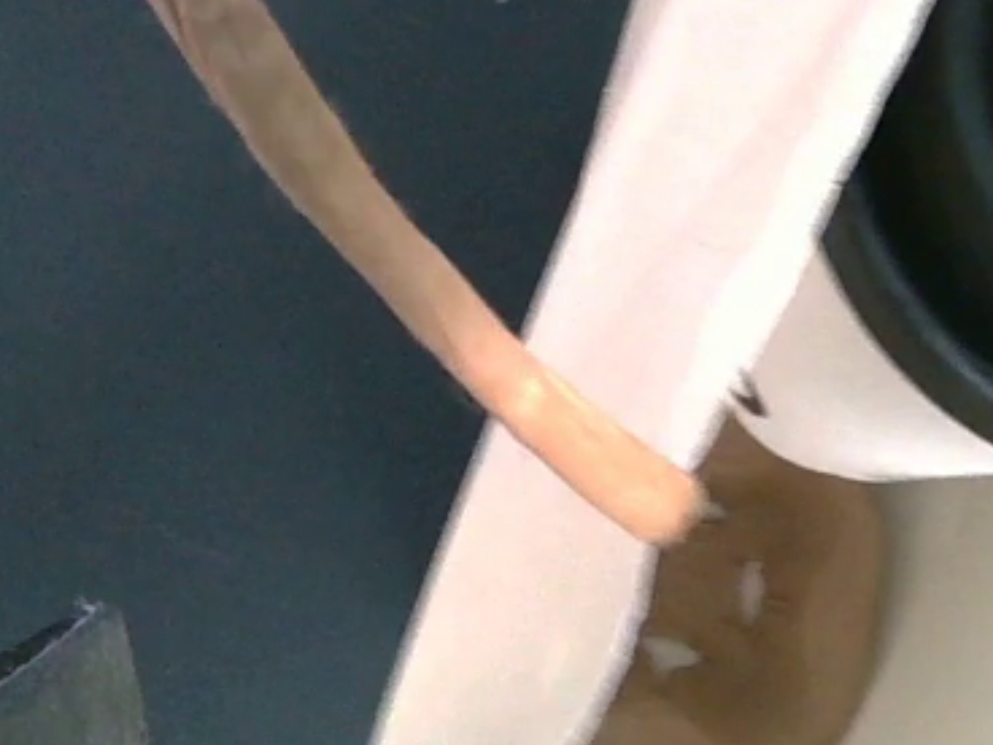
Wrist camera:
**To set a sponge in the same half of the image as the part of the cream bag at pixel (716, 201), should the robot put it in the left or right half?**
Right

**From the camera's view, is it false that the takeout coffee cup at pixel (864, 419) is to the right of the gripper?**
No

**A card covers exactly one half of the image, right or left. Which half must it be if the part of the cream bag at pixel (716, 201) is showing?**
Left

